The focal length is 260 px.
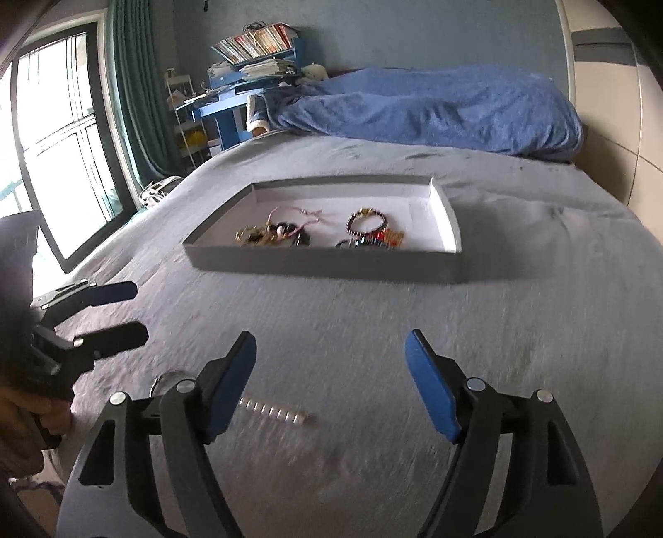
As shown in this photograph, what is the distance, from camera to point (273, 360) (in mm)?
176

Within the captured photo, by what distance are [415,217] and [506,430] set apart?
28.8cm

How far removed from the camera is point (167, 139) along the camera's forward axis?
5.254 feet

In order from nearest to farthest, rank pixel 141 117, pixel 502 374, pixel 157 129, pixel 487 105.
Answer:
pixel 502 374, pixel 487 105, pixel 141 117, pixel 157 129

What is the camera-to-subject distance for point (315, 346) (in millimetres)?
183

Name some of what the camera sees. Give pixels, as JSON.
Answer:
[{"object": "beaded silver bracelet", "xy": [276, 412]}, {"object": "blue desk", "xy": [245, 95]}, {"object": "window", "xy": [62, 124]}]

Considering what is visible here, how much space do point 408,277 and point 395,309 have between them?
0.035m

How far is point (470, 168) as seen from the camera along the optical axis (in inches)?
19.34

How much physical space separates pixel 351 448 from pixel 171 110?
244.0 cm

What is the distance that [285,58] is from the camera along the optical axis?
48.54 inches

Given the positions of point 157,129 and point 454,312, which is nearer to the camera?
point 454,312

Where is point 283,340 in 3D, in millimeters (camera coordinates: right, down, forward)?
(-35, 53, 190)

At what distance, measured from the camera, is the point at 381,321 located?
19.3cm

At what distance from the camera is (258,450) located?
0.399 feet

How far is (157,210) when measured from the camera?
1.544ft

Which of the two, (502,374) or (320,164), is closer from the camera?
(502,374)

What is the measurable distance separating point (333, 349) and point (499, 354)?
125 mm

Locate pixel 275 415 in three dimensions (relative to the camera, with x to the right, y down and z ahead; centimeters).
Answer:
(-3.3, 9.1, 14.1)
